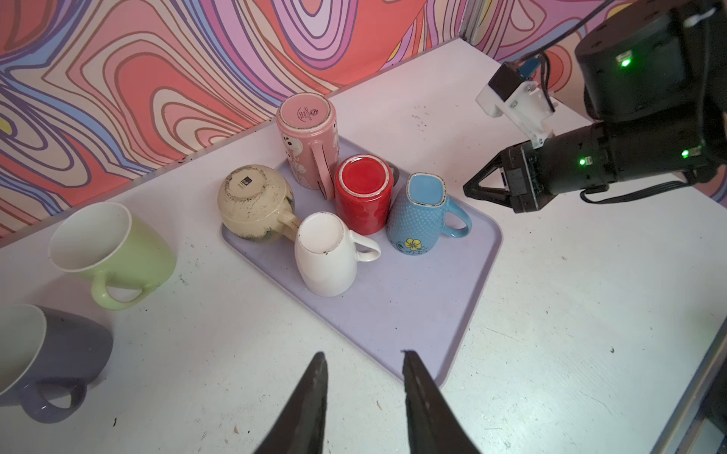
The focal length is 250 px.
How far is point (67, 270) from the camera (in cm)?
26.6
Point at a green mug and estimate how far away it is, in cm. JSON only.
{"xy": [109, 229], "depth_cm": 31.2}
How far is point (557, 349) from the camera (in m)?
0.333
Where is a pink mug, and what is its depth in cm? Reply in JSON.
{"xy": [306, 112], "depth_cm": 36.7}
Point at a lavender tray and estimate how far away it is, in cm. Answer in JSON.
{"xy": [407, 305], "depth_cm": 35.4}
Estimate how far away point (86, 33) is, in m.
0.329
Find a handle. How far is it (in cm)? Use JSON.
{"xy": [455, 232], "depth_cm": 39.6}
